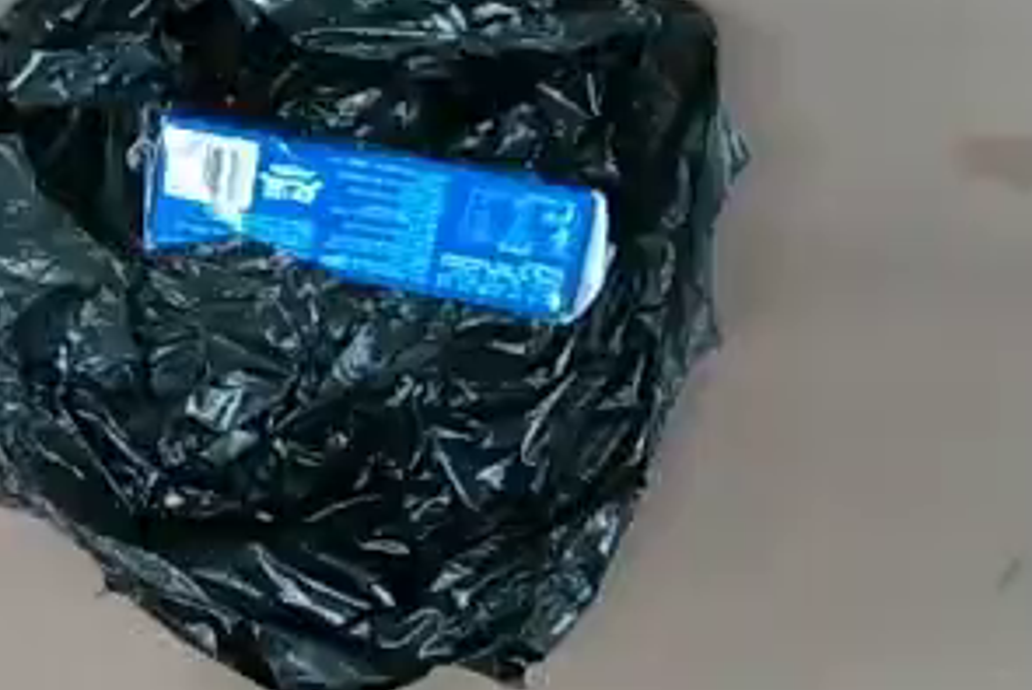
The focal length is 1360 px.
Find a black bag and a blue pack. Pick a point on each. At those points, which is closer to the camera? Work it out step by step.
Black bag: at (316, 478), depth ~ 62.9 cm
Blue pack: at (372, 211), depth ~ 53.5 cm
Depths: 53.5 < 62.9
Answer: blue pack
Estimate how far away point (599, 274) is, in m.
0.55
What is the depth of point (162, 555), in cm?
59.0
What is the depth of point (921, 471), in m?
0.64
